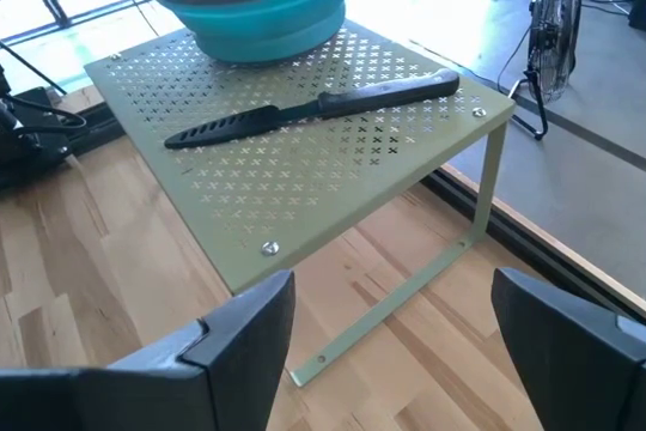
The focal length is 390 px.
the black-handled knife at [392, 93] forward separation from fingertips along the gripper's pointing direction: 20 centimeters
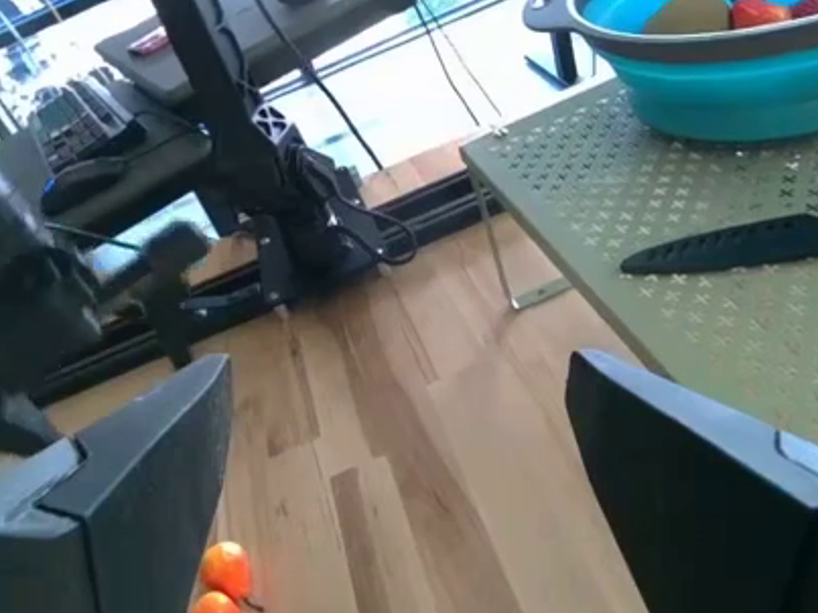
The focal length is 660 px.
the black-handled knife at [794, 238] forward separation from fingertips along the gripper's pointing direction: 17 centimeters
